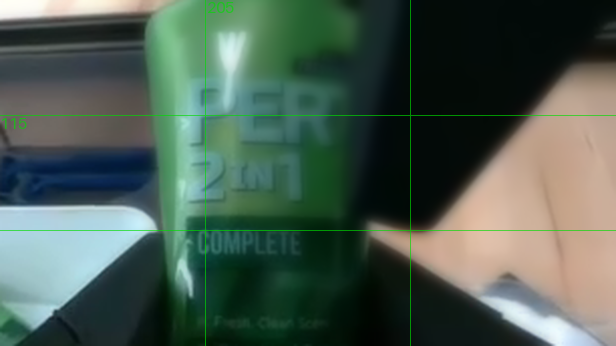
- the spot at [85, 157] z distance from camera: 451 mm
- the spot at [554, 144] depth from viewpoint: 460 mm
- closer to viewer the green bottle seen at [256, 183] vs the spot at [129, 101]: the green bottle seen at [256, 183]
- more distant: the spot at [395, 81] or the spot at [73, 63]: the spot at [73, 63]
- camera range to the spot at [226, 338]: 83 mm
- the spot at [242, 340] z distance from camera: 83 mm
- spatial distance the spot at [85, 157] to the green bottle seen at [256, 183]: 397 mm
